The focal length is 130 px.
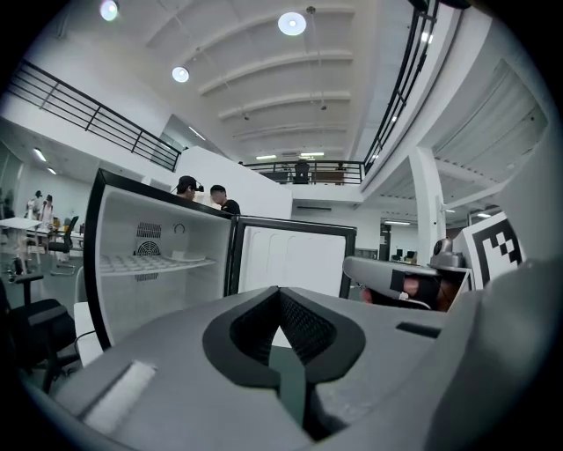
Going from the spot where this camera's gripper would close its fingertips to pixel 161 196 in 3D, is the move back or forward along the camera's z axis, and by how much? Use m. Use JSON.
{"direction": "forward", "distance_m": 0.105}

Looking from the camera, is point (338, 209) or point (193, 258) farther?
point (338, 209)

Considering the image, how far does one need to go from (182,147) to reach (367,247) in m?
7.529

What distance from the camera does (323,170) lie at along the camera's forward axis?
12.603 feet

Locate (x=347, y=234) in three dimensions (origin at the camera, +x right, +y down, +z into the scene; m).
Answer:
(0.212, 0.035, 0.397)

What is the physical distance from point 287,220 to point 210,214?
238 millimetres

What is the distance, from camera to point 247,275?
1.397 ft

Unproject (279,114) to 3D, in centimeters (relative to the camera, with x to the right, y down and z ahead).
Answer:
(-4.4, -425.6, 429.4)

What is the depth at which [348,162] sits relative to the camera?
11.725ft

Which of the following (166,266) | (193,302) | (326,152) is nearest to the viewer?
(166,266)

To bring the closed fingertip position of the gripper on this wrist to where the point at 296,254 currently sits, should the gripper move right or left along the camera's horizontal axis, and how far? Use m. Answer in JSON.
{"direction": "right", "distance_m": 0.044}

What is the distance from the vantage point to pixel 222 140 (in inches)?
198.56

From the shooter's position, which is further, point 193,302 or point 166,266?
point 193,302

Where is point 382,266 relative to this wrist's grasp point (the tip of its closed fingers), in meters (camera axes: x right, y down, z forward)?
(0.088, -0.013, -0.006)

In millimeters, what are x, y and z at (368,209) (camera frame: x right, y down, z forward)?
(3052, -505, 4122)

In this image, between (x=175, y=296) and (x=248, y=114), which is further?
(x=248, y=114)

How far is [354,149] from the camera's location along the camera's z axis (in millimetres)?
4316

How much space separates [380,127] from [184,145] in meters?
6.114

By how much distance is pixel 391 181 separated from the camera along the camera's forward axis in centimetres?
216.0

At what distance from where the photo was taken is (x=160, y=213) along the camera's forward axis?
1.189 ft

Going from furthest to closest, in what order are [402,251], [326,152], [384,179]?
[326,152], [402,251], [384,179]

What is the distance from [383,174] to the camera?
2.135 m

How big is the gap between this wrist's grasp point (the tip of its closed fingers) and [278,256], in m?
0.317

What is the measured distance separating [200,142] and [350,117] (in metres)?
5.867

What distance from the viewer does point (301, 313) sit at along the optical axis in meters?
0.077

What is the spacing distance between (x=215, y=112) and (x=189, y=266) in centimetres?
675.0

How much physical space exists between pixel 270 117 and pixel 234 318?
244.20 inches
